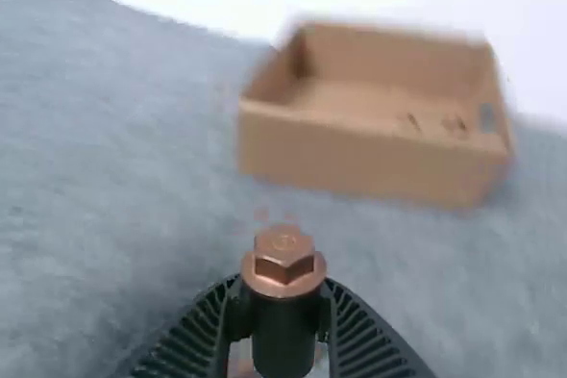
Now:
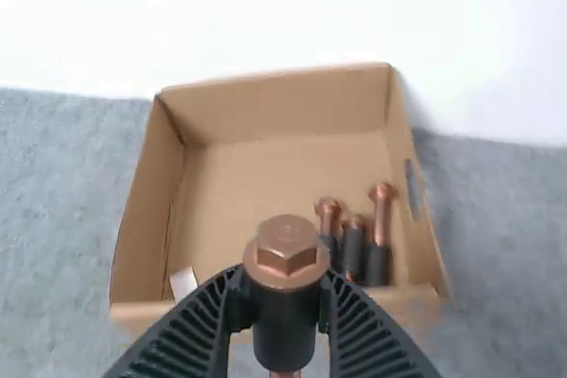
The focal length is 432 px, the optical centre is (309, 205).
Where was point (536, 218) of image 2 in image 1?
out of view
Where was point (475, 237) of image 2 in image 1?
[533, 178]
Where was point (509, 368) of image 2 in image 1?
[549, 265]
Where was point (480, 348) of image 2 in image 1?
[525, 246]
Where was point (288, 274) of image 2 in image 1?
moved
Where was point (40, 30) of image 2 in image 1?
out of view
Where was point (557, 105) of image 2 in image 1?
out of view
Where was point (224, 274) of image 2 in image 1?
on the gripper
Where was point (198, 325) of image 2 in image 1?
on the gripper
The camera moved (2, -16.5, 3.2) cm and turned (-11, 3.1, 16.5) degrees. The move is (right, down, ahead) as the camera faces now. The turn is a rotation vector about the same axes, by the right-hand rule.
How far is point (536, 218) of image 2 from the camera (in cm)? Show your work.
In image 1: out of view, so can't triangulate
Depth: about 33.2 cm
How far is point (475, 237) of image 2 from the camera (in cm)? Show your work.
In image 1: (533, 178)
Lens distortion: small
Corrected for the turn = (533, 178) rotated by (11, -3.1, -16.5) degrees = (485, 34)
Disparity in y = 34 - 237 = -203 px
Pixels from centre = 34 - 205 = -171 px
Depth = (focal length * move down - pixels from centre * move ahead) / disparity = (432 * (-16.5) - (-171) * 3.2) / (-203) = (-7128 - (-547.2)) / (-203) = -6580.8 / (-203) = 32.4 cm
